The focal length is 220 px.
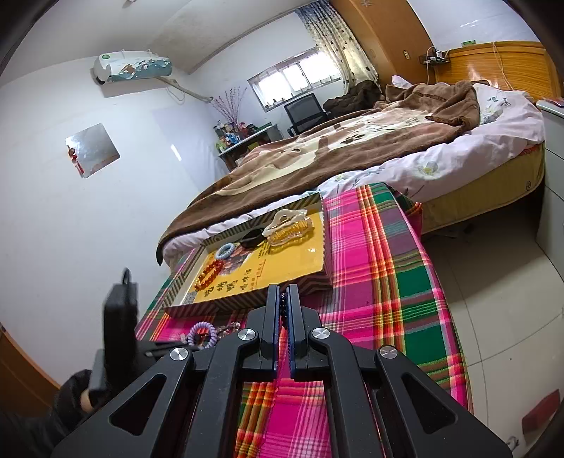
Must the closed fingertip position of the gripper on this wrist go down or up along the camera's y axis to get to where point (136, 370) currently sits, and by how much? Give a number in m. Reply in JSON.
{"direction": "down", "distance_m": 0.069}

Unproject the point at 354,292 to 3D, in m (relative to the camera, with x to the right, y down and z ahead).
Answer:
(0.085, 0.064, 0.234)

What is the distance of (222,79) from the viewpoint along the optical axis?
2327 millimetres

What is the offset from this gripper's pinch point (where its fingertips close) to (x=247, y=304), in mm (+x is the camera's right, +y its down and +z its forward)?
(-47, 59, 165)

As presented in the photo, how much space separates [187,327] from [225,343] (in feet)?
1.027

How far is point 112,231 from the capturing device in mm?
1195

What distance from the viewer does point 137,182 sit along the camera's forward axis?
4.769 ft

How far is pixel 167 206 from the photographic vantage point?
67.23 inches

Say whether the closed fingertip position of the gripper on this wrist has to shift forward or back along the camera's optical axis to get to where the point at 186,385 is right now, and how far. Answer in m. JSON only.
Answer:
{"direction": "back", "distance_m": 0.073}

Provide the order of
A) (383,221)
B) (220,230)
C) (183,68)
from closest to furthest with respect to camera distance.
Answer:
(383,221) < (220,230) < (183,68)

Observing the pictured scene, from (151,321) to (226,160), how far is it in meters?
2.557

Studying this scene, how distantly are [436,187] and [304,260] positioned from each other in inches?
18.24

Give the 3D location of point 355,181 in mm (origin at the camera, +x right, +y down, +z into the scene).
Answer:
(214, -156, 577)

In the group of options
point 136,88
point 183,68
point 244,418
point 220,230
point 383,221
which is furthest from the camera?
point 183,68

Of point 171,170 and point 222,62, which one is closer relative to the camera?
point 171,170

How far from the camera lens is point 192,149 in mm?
2145

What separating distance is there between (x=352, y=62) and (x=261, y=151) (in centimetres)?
165.2

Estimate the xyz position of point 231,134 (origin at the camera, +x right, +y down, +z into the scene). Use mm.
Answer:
(-612, -1285, 2476)

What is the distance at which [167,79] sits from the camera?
185.5cm

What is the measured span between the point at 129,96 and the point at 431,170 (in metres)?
2.424

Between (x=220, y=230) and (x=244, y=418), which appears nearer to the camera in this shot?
(x=244, y=418)

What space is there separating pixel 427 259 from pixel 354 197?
0.226m

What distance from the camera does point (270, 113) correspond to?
99.58 inches

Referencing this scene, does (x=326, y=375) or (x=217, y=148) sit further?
(x=217, y=148)

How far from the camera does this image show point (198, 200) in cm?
114.6

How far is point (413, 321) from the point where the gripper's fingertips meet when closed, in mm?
137

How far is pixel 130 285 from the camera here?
167 mm
